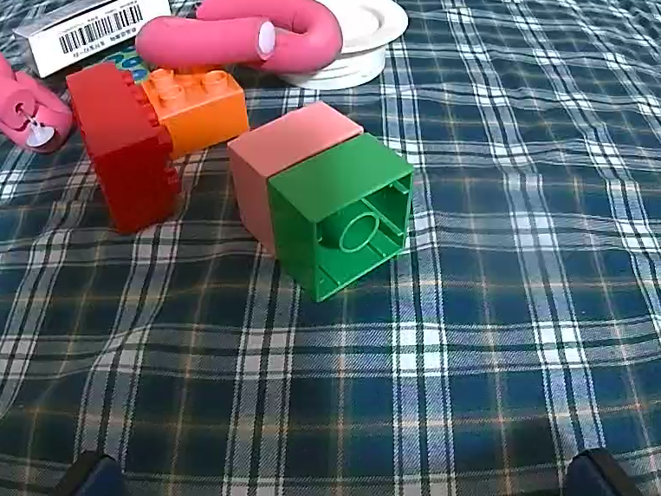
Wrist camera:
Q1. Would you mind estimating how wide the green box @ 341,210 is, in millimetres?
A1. Looks like 40 millimetres.

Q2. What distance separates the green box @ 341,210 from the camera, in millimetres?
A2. Around 121 millimetres.

